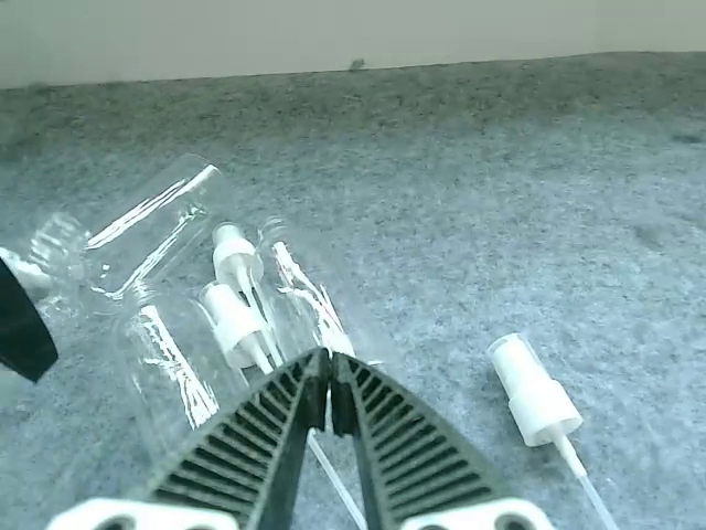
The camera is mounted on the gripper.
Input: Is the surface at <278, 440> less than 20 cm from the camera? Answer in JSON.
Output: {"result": true}
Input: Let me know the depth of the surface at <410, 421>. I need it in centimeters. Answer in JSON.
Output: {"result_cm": 9.9}
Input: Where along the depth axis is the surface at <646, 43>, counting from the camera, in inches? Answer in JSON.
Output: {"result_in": 16.0}
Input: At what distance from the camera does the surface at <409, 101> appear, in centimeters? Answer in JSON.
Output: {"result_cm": 37.5}
